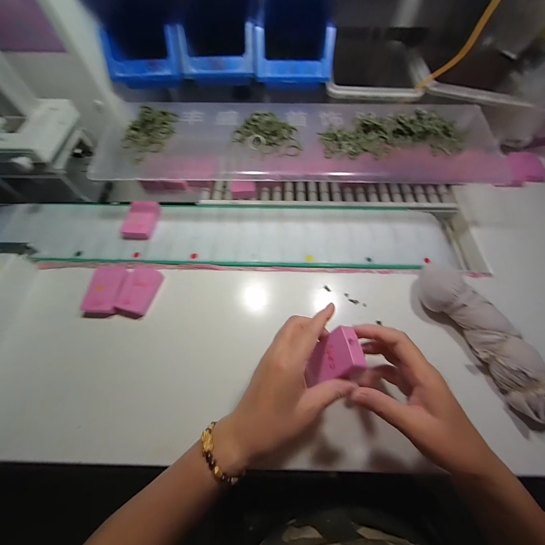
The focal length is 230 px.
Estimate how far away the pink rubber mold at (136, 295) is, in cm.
35.0
